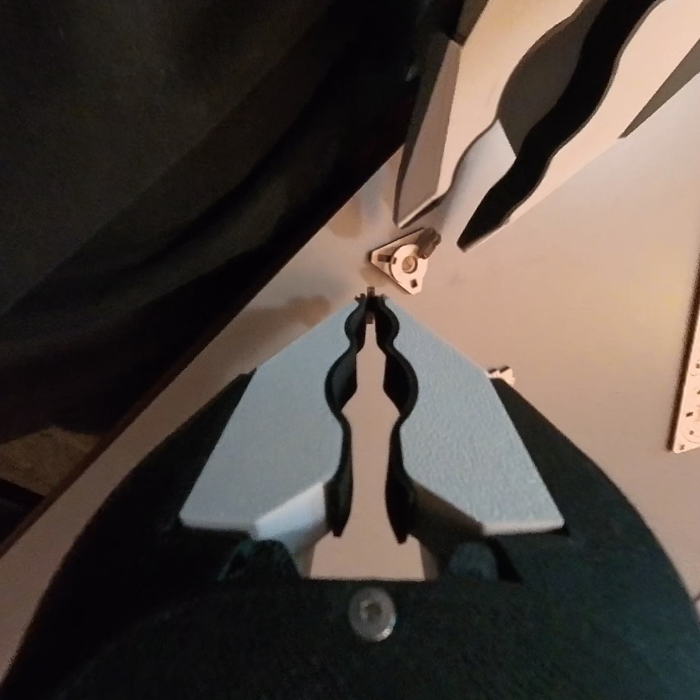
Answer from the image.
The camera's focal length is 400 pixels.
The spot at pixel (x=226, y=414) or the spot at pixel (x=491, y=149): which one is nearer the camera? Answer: The spot at pixel (x=226, y=414)
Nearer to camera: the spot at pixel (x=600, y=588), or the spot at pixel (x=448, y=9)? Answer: The spot at pixel (x=600, y=588)
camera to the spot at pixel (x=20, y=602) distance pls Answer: 7.7 in
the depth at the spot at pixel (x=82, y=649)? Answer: 2.1 in
